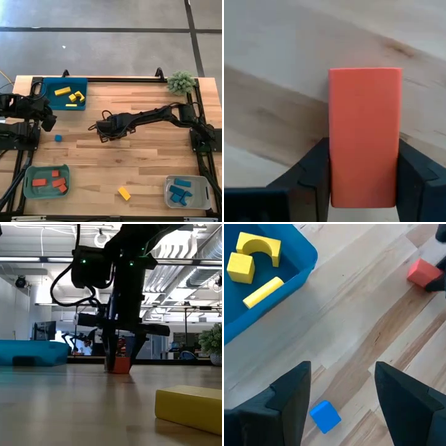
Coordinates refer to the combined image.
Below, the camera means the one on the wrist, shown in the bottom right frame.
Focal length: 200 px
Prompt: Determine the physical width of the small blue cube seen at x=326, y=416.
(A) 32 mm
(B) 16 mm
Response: A

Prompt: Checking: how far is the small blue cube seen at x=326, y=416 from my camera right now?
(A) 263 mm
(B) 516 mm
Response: A

